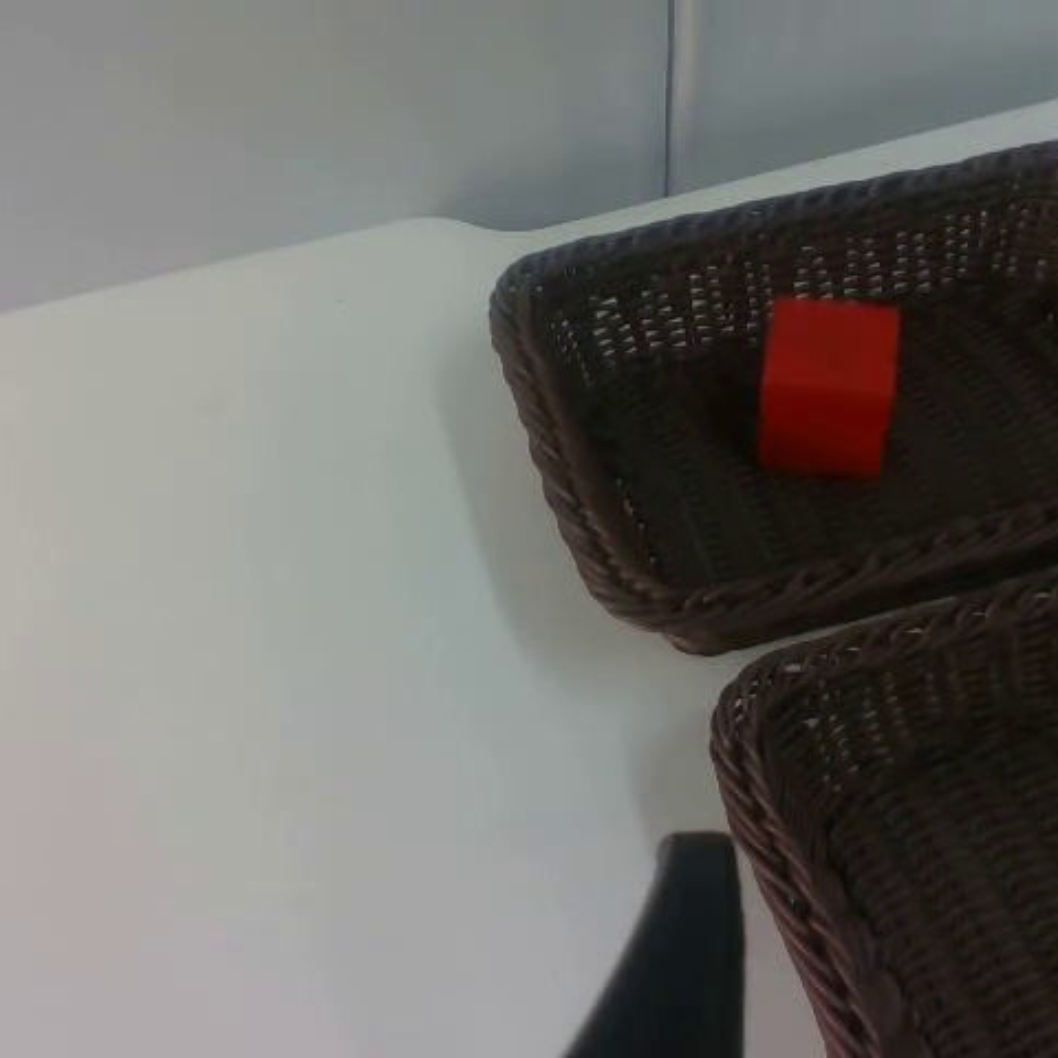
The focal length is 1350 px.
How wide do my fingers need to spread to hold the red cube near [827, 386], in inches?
2.0 inches
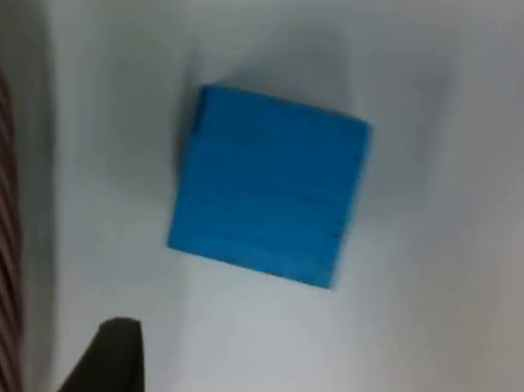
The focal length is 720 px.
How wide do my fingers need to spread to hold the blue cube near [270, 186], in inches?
2.0 inches
